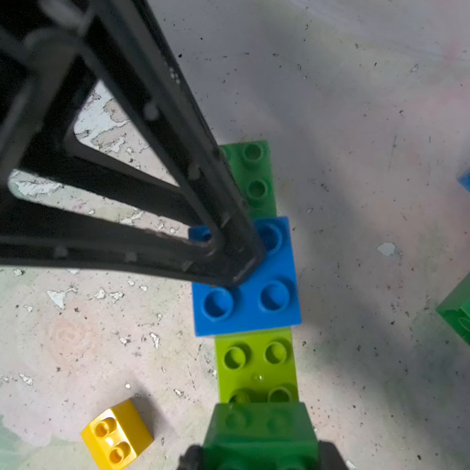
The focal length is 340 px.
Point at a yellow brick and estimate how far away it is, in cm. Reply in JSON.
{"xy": [115, 438], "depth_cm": 20.1}
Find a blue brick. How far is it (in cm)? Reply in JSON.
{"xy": [256, 302], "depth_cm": 9.9}
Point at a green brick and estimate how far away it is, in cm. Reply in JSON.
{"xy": [261, 436], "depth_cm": 9.1}
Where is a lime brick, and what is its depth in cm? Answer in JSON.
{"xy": [256, 366], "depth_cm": 11.8}
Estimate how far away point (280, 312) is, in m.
0.098
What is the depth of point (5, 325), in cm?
23.9
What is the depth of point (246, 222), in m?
0.087
